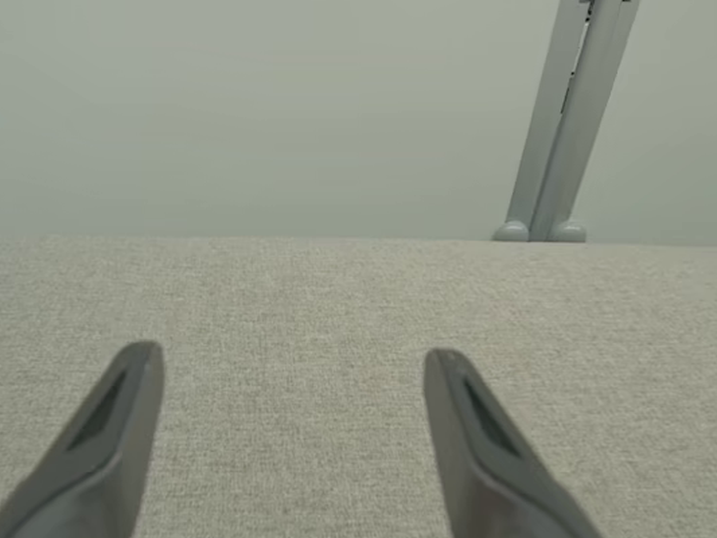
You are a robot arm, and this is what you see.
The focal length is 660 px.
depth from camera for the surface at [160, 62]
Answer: That's 59.7 cm.
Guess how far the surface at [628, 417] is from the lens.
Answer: I'd say 26.2 cm.
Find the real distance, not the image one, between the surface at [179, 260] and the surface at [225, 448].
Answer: Estimated: 15.1 cm.
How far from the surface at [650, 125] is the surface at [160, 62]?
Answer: I'd say 48.3 cm.
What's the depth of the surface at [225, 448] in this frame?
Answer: Somewhere near 22.2 cm.
